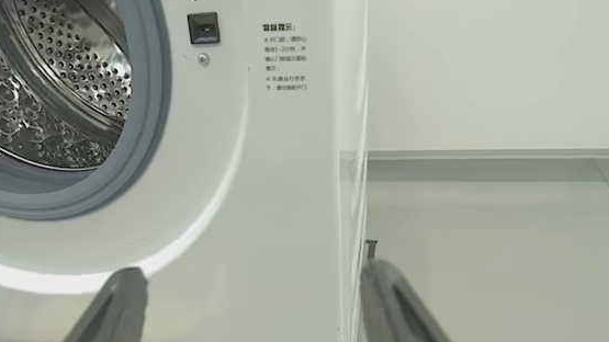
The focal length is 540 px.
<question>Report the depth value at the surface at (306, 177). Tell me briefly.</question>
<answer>From the viewpoint of this photo, the surface at (306, 177) is 40.3 cm away.</answer>
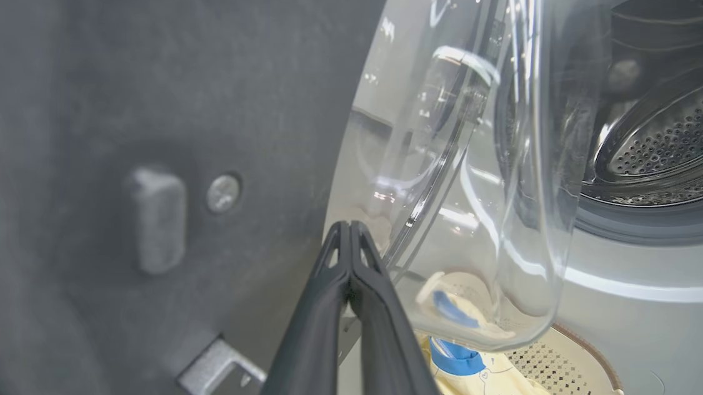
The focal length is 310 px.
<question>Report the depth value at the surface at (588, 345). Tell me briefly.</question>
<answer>From the viewpoint of this photo, the surface at (588, 345) is 45.2 cm away.</answer>
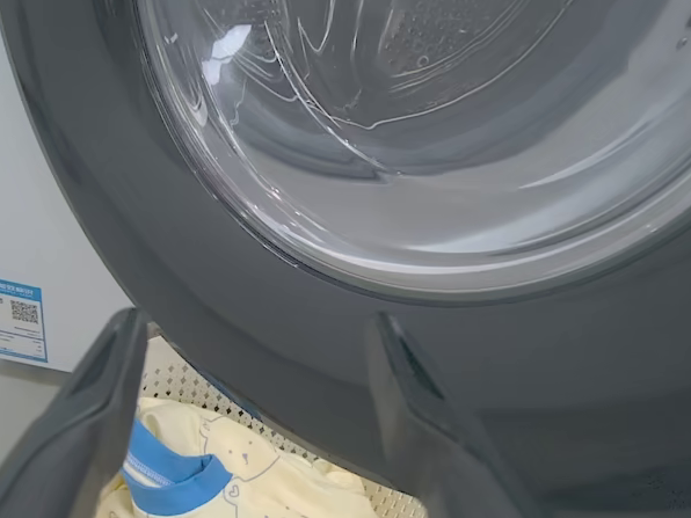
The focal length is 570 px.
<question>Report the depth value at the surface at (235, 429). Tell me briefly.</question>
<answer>From the viewpoint of this photo, the surface at (235, 429) is 46.1 cm away.</answer>
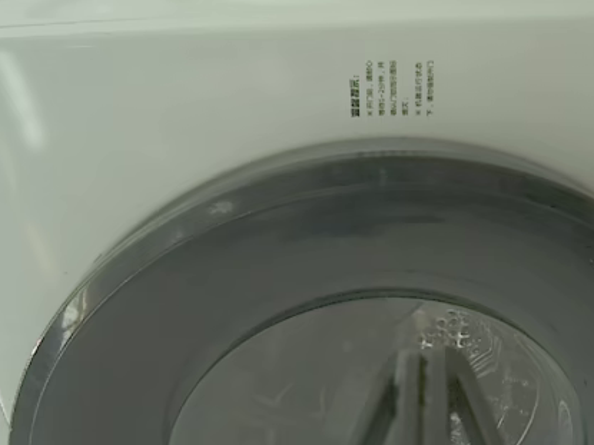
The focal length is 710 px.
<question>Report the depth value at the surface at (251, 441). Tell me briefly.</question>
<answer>From the viewpoint of this photo, the surface at (251, 441) is 49.8 cm away.</answer>
